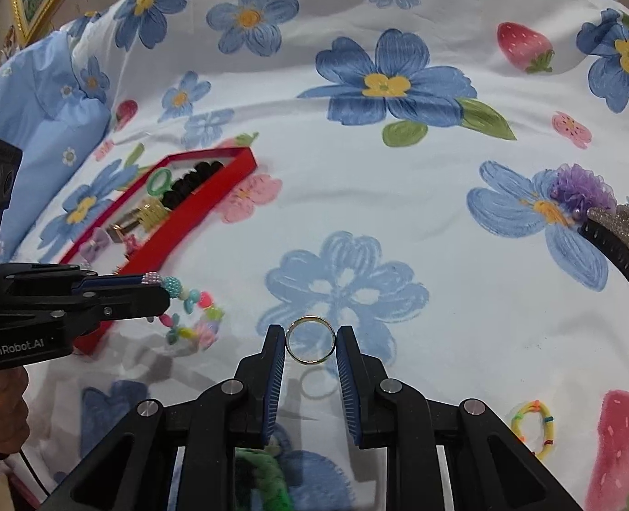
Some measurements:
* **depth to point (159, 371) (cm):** 16
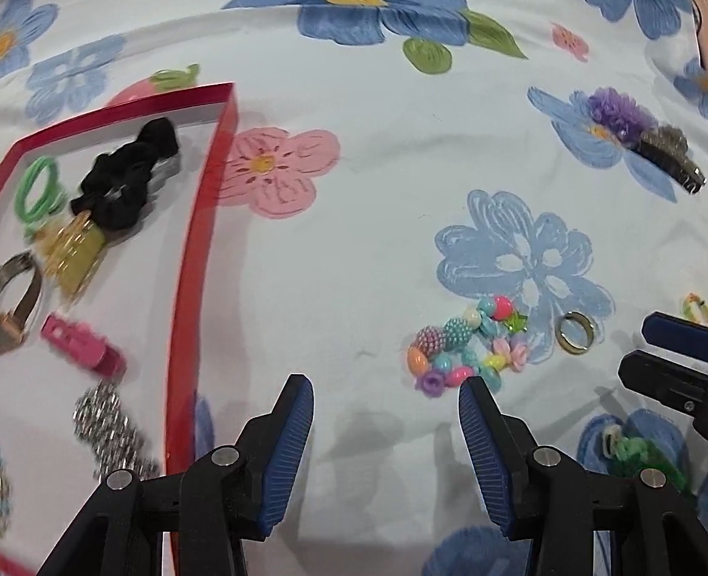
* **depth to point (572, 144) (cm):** 24
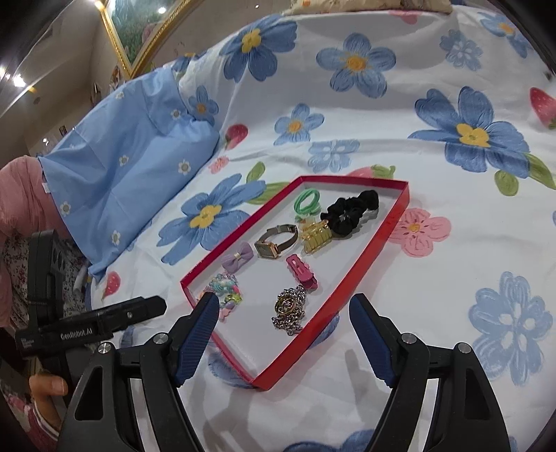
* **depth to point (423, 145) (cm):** 29
